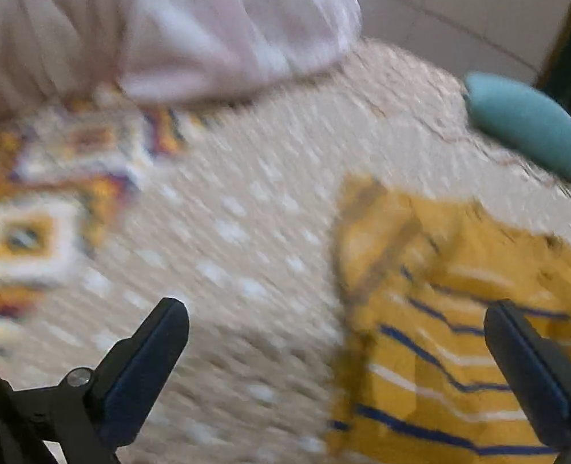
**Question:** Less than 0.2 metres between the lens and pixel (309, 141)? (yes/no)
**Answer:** no

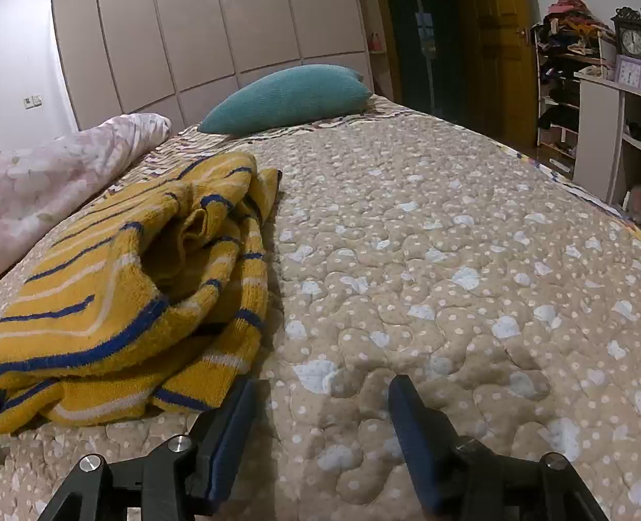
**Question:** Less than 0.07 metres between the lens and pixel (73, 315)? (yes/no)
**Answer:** no

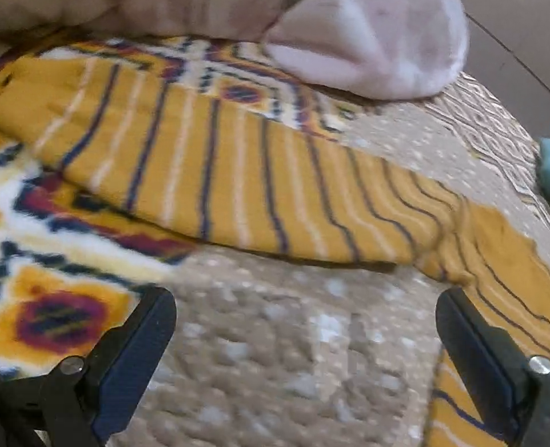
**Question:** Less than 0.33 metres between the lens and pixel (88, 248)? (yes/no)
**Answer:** yes

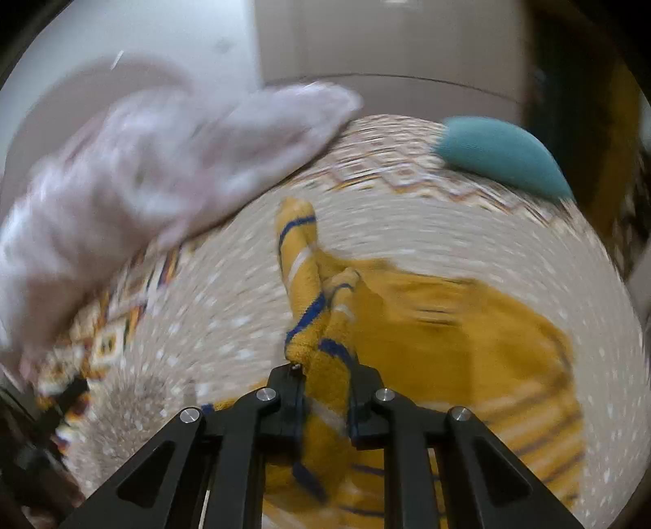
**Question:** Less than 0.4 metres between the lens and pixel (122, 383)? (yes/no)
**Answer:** yes

